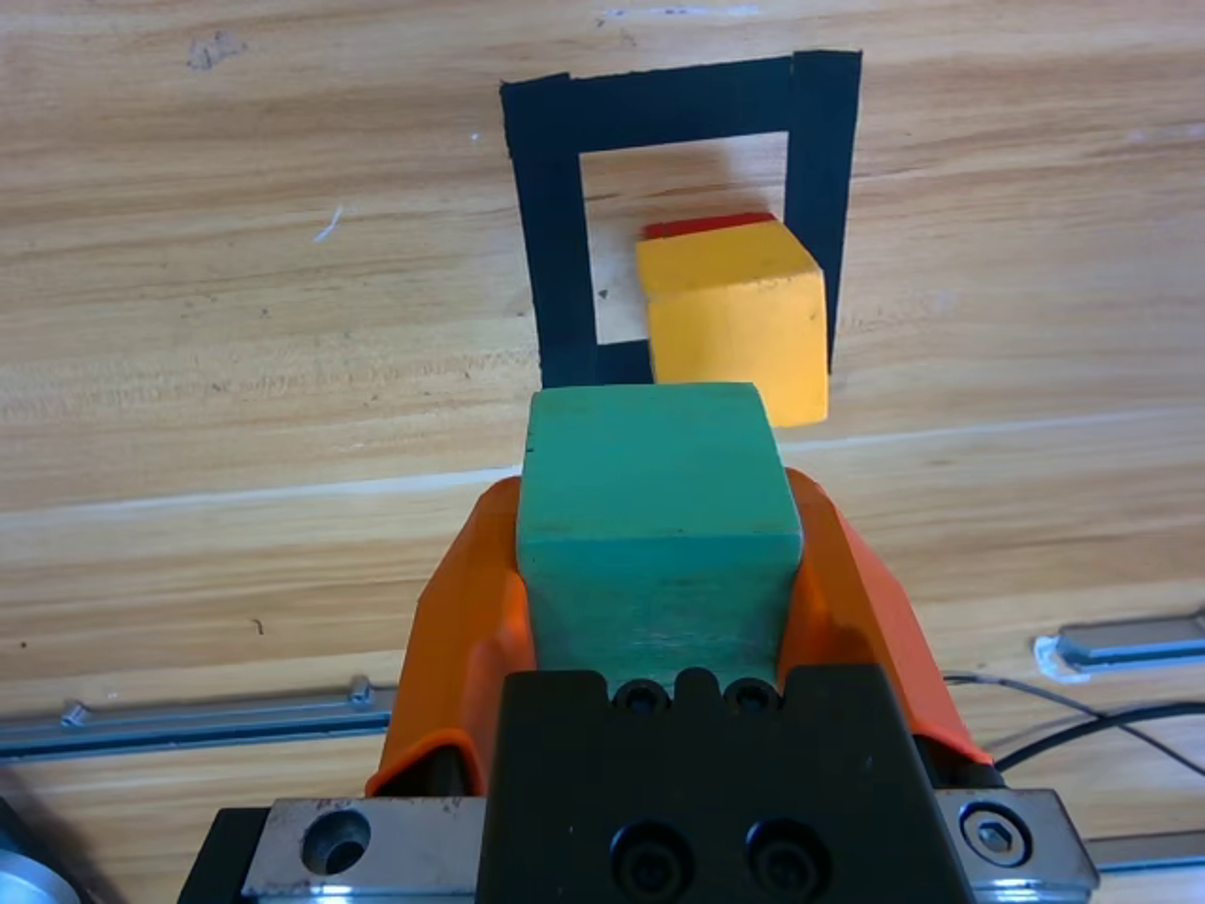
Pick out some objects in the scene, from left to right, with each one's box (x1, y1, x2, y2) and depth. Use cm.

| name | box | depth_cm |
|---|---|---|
| metal rail | [0, 676, 395, 765] | 33.9 |
| yellow block | [636, 220, 828, 426] | 16.2 |
| red block | [644, 211, 776, 239] | 23.3 |
| metal rail | [1054, 608, 1205, 672] | 33.2 |
| metal rail | [1086, 829, 1205, 874] | 44.6 |

